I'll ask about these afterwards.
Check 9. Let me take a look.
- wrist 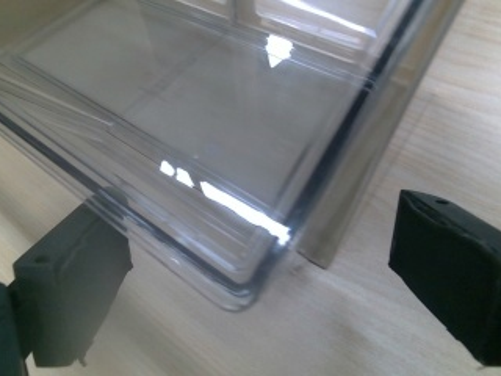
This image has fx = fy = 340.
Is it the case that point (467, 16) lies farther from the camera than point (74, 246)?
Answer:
Yep
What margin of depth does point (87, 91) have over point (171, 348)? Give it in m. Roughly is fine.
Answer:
0.08 m
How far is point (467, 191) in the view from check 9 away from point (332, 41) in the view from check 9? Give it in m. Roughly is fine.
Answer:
0.13 m
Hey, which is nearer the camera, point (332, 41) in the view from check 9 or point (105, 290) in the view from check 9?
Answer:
Point (105, 290) in the view from check 9
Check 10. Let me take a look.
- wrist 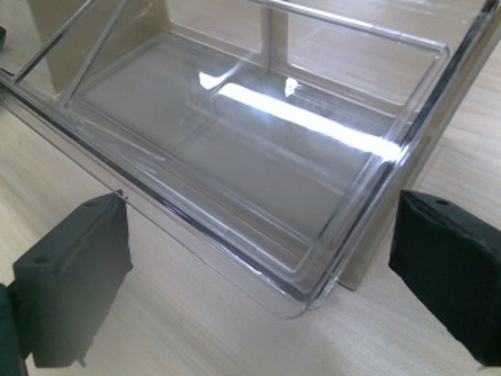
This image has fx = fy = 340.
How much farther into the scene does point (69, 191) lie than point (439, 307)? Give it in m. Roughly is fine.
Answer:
0.13 m
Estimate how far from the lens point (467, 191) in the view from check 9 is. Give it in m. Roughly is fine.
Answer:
0.17 m
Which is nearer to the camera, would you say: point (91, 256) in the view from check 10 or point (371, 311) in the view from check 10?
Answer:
Point (91, 256) in the view from check 10
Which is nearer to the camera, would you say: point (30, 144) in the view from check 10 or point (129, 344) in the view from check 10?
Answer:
Point (129, 344) in the view from check 10
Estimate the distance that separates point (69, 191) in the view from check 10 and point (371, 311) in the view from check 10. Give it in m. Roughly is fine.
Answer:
0.19 m
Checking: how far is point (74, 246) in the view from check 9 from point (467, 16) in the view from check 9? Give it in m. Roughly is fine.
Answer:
0.28 m
